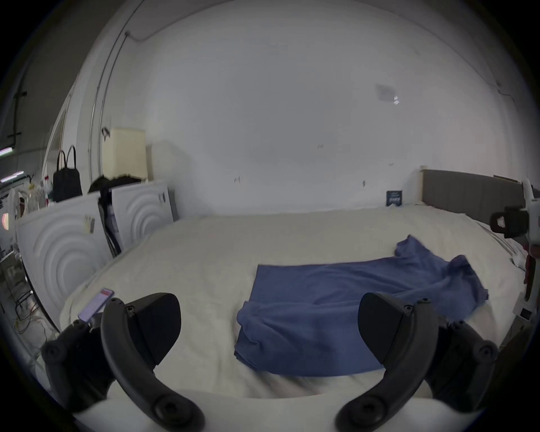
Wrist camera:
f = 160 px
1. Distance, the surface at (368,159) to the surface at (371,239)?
It's about 0.762 m.
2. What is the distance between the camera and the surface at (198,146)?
The depth is 1.212 m.
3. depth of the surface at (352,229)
That's 0.785 m.
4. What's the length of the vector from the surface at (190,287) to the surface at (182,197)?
~1.127 m
